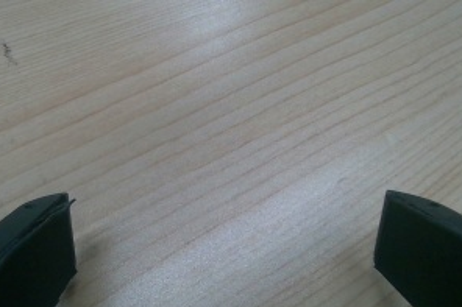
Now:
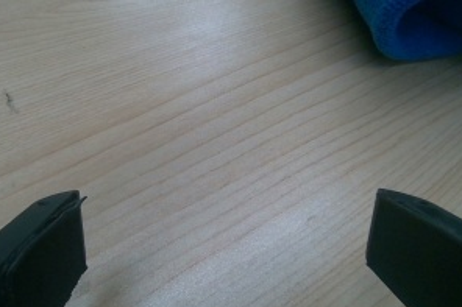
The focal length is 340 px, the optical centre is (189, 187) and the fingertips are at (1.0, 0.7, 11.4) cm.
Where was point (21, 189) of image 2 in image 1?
[20, 145]
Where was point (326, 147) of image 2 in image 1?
[359, 103]
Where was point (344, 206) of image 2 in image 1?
[379, 167]
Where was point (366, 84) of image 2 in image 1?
[403, 36]
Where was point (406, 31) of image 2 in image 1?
out of view
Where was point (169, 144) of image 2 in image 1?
[183, 98]
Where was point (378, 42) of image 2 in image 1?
out of view
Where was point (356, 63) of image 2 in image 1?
[391, 13]
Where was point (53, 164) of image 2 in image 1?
[56, 119]
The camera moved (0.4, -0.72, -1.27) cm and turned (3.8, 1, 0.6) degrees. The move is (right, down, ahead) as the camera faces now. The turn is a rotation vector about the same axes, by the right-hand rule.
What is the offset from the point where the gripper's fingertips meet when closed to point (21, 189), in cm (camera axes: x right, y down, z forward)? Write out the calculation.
Same point in image 1: (20, 145)
Lens distortion: small
Corrected for the turn = (20, 145) rotated by (-3.8, -1, -0.6) degrees = (13, 169)
Parallax in y = 169 − 189 = -20 px
Pixels from centre = 169 − 187 = -18 px
Depth = (focal length × move down − pixels from centre × move ahead) / parallax = (340 × (-0.72) − (-18) × (-1.27)) / (-20) = (-244.8 − 22.86) / (-20) = -267.66 / (-20) = 13.4 cm
Right of the camera = (x − centre x) × depth / focal length = (21 − 189) × 13.4 / 340 = -6.6 cm
Down from the camera = (y − centre y) × depth / focal length = (189 − 187) × 13.4 / 340 = 0.1 cm
Offset = (right, down, depth) − fingertips = (-6.6, 0.1, 13.4) − (1.0, 0.7, 11.4) = (-7.6, -0.6, 2.0) cm
Between the fingers? no
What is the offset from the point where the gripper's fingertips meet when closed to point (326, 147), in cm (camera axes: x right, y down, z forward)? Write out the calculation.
Same point in image 1: (359, 103)
Lens distortion: small
Corrected for the turn = (359, 103) rotated by (-3.8, -1, -0.6) degrees = (349, 125)
Parallax in x = 349 − 326 = 23 px
Pixels from centre = 349 − 189 = 160 px
Depth = (focal length × move right − pixels from centre × move ahead) / parallax = (340 × 0.4 − 160 × (-1.27)) / 23 = (136 − (-203.2)) / 23 = 339.2 / 23 = 14.7 cm
Right of the camera = (x − centre x) × depth / focal length = (326 − 189) × 14.7 / 340 = 5.9 cm
Down from the camera = (y − centre y) × depth / focal length = (147 − 187) × 14.7 / 340 = -1.7 cm
Offset = (right, down, depth) − fingertips = (5.9, -1.7, 14.7) − (1.0, 0.7, 11.4) = (4.9, -2.4, 3.3) cm
Between the fingers? no
